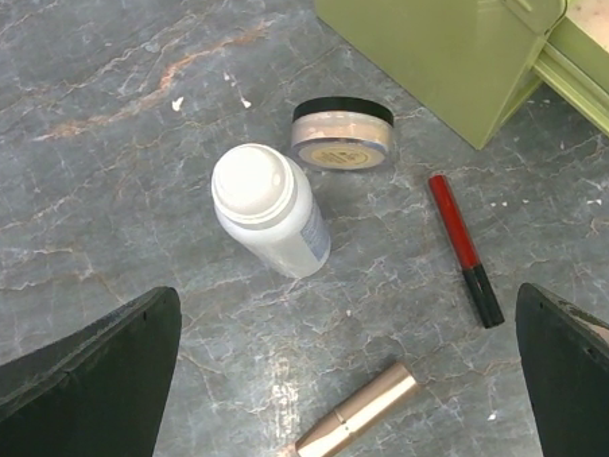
If the arm was aimed at the rose-gold tube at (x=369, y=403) but stopped at the white bottle at (x=270, y=217), on which side of its target did it miss, left or right? -> left
Reading the scene right to left like a line of text, which comes first, the white bottle at (x=270, y=217) or the rose-gold tube? -> the rose-gold tube
If this image loads line by line from the bottom up, which of the white bottle at (x=270, y=217) or the rose-gold tube appears on screen first? -> the rose-gold tube
